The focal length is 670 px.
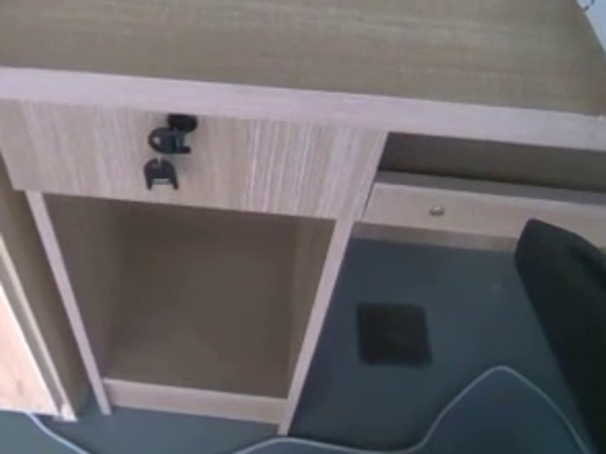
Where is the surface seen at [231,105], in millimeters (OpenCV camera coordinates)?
(-48, -79, 450)

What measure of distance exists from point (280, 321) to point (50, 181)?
1.746ft

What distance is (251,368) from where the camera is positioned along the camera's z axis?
0.96m

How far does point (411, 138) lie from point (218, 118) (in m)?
0.15

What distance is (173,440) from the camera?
3.273ft

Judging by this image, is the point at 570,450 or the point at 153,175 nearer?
the point at 153,175

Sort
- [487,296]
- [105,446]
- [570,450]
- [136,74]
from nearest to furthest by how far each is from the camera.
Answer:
[136,74] → [105,446] → [570,450] → [487,296]

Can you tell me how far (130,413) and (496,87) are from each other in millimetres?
769

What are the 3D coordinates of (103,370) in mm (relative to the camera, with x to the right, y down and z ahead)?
(-280, 204, 912)

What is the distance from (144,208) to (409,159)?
23.66 inches

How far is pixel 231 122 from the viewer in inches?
19.11

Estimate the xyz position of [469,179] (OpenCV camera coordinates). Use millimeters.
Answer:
(126, -35, 559)

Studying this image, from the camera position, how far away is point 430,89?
460 mm

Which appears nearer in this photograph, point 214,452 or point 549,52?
point 549,52

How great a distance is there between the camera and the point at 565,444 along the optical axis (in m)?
1.08

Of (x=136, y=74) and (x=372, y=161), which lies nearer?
(x=136, y=74)

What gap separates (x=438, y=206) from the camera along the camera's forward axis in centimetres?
56.3

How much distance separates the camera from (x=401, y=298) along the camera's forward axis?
1202 mm

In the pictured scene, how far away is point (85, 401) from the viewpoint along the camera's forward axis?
1008 millimetres

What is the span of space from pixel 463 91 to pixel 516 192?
129 mm

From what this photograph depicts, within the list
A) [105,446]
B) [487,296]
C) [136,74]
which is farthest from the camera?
[487,296]

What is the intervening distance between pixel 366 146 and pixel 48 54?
231 millimetres

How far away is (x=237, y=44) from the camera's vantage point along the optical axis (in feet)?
1.52
